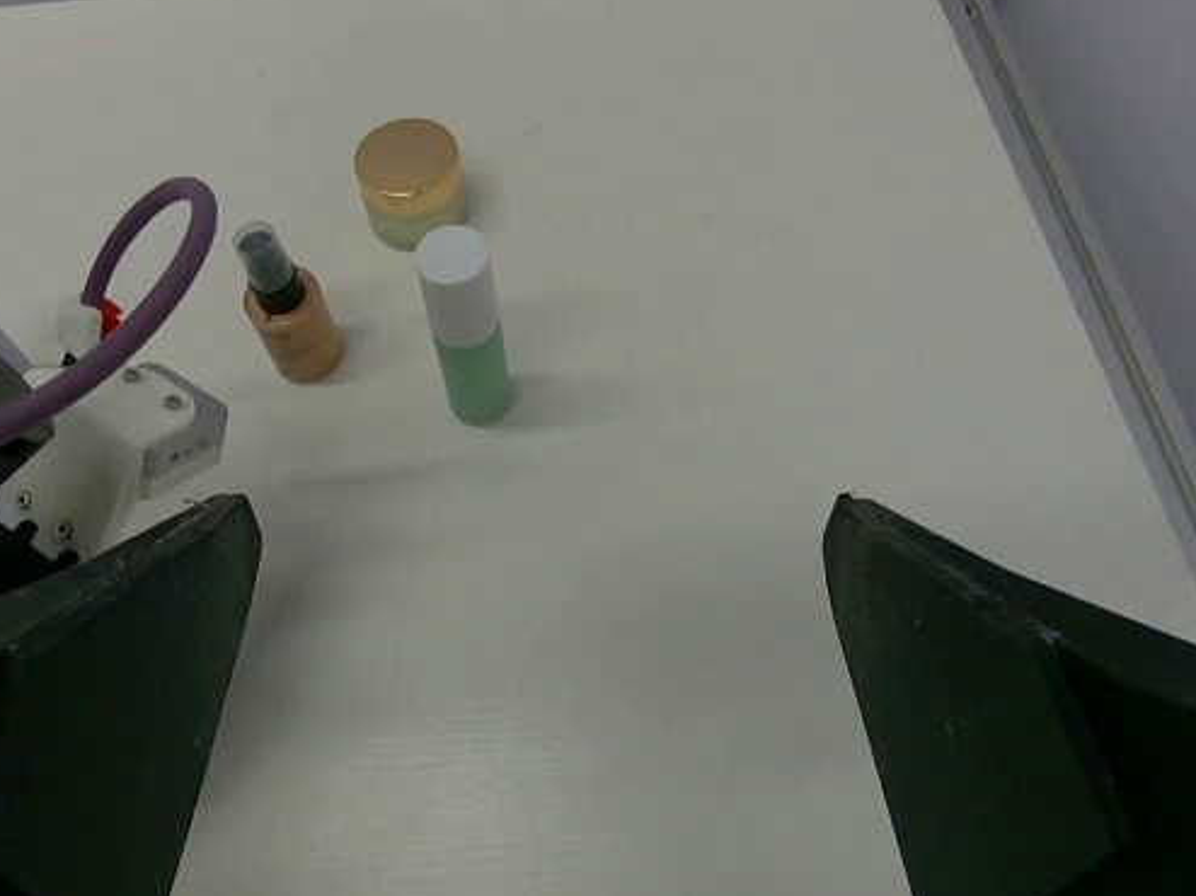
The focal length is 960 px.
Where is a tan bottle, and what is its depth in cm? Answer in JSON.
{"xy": [286, 308], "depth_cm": 43.8}
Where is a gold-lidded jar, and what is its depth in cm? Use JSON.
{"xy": [405, 158], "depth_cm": 49.5}
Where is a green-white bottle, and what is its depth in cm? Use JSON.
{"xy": [453, 253], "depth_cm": 37.5}
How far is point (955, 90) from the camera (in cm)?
56.7
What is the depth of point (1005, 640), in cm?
8.9
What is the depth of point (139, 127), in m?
0.581
